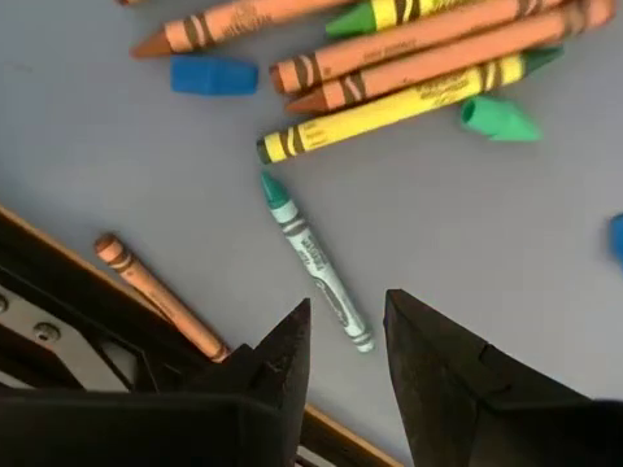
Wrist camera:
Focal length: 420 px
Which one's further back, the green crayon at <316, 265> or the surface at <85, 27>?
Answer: green crayon at <316, 265>
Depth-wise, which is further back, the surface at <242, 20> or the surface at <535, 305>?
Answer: surface at <535, 305>
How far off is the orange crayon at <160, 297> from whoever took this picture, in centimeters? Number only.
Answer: 17.4
